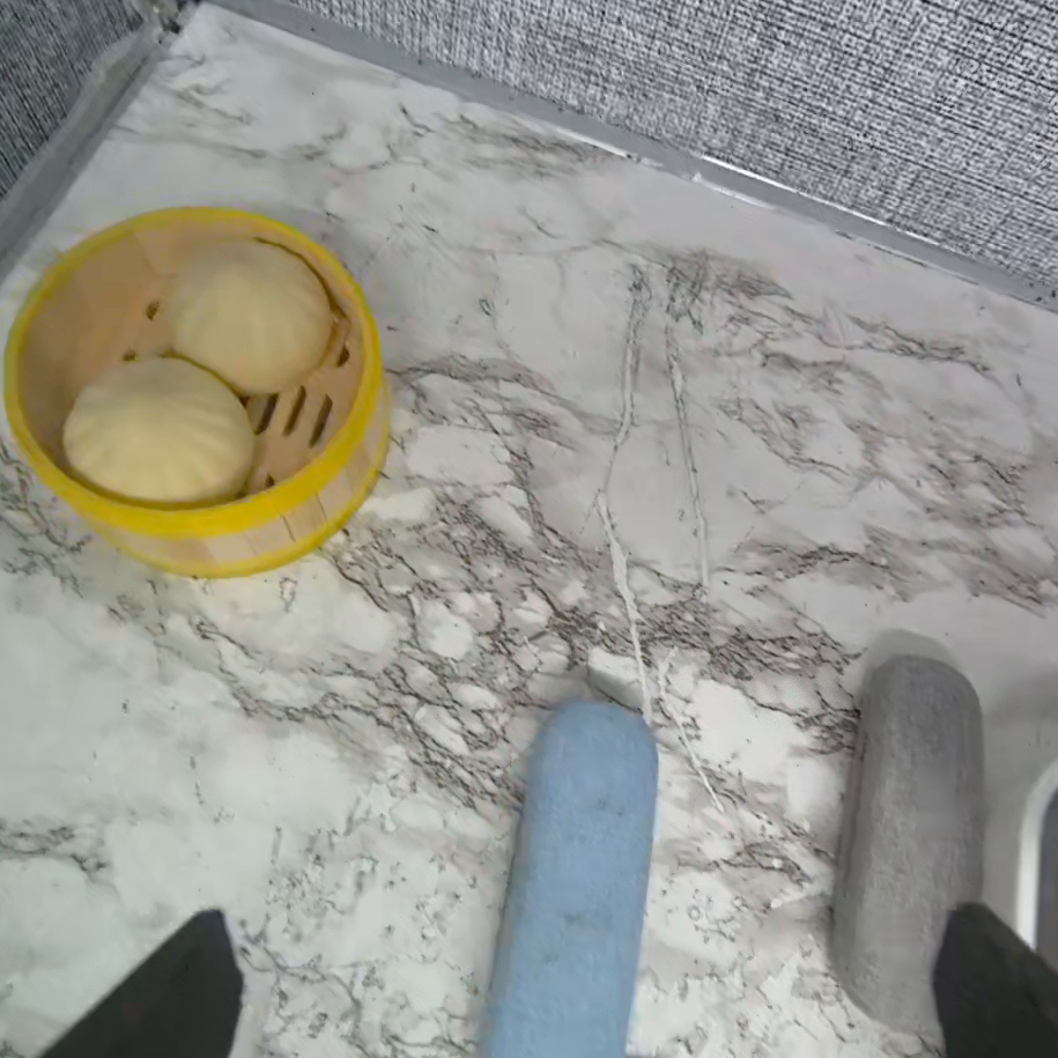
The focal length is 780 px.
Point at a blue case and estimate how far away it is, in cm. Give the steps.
Pixel: (567, 959)
Edges: (503, 910), (640, 929)
Apparent span = √((640 − 503)² + (929 − 910)²) = 138 px
True span ≈ 5.8 cm
Depth = focal length × true span ÷ apparent span = 780 × 5.8 ÷ 138 = 32.8 cm
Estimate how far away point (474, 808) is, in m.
0.361
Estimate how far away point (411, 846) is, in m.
0.351
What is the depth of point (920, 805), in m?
0.357
